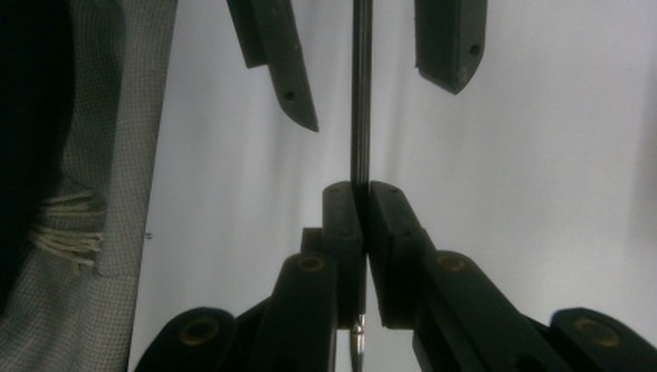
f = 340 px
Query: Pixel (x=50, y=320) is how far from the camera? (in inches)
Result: 8.8 in
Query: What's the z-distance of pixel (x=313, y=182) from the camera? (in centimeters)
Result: 16.9 cm
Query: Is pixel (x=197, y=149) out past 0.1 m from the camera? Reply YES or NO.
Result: YES
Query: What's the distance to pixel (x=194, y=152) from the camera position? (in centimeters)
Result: 15.9 cm
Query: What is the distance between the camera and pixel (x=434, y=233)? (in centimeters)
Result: 18.2 cm
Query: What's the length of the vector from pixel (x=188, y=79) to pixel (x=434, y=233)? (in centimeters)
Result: 14.6 cm
